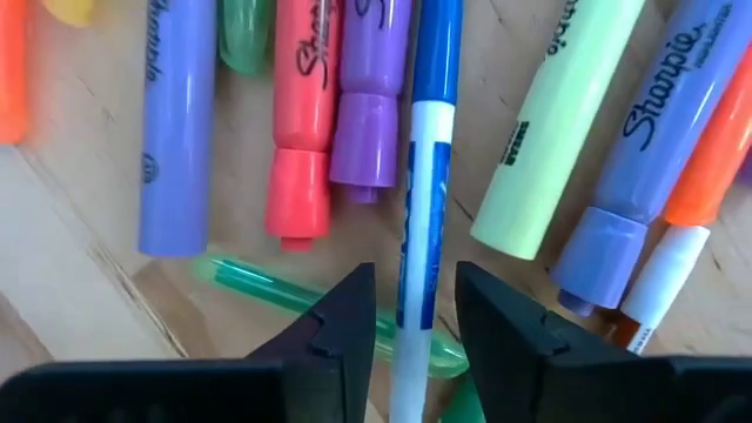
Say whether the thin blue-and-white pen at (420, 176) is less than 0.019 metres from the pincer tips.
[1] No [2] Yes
1
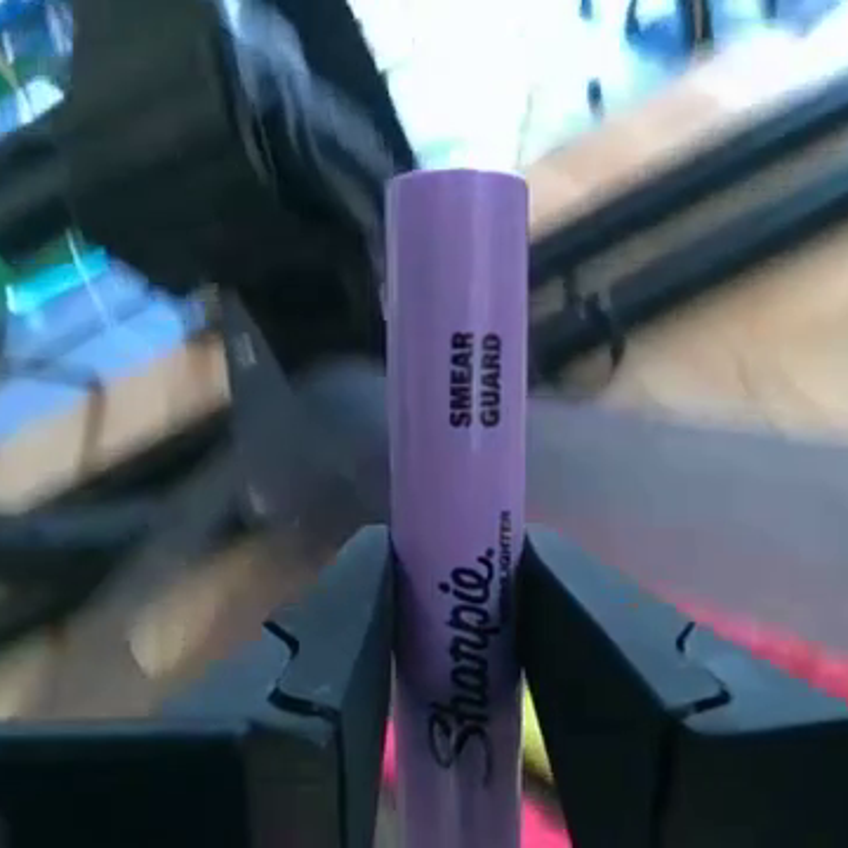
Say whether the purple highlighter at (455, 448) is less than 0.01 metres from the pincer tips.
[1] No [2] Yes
1
